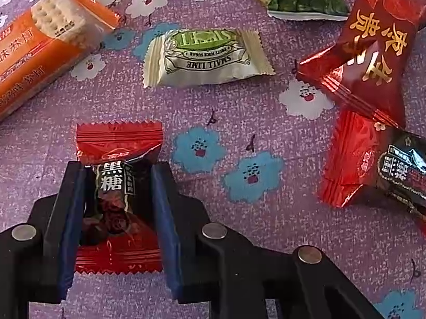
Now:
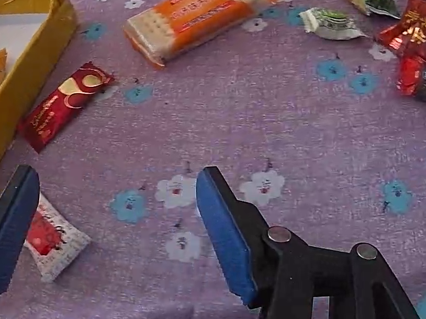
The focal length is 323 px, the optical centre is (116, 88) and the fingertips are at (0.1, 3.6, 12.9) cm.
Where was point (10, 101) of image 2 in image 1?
out of view
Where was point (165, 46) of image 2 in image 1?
out of view
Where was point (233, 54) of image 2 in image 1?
[49, 124]
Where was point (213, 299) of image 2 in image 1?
out of view
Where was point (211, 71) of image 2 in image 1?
[19, 156]
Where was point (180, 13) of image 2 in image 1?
out of view
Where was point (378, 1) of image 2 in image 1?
out of view
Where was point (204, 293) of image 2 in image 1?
out of view
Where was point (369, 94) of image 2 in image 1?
[259, 202]
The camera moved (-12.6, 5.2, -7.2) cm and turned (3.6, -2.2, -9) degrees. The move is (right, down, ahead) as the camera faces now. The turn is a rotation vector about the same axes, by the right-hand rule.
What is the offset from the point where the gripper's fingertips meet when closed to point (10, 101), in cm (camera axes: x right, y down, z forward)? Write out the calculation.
In image 1: out of view, so can't triangulate
Depth ≈ 25.2 cm
Right of the camera ≈ -8.6 cm
Down from the camera ≈ 1.1 cm
From the fingertips = (right, down, depth) − fingertips = (-8.6, 1.1, 25.2) − (0.1, 3.6, 12.9) = (-8.7, -2.5, 12.3) cm
Between the fingers? no
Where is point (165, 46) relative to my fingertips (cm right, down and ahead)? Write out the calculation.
In image 1: out of view, so can't triangulate
Depth ≈ 24.7 cm
Right of the camera = (x − centre x) × depth ÷ focal length = (165 − 116) × 24.7 ÷ 323 = 3.7 cm
Down from the camera = (y − centre y) × depth ÷ focal length = (46 − 88) × 24.7 ÷ 323 = -3.2 cm
From the fingertips = (right, down, depth) − fingertips = (3.7, -3.2, 24.7) − (0.1, 3.6, 12.9) = (3.6, -6.8, 11.8) cm
Between the fingers? no
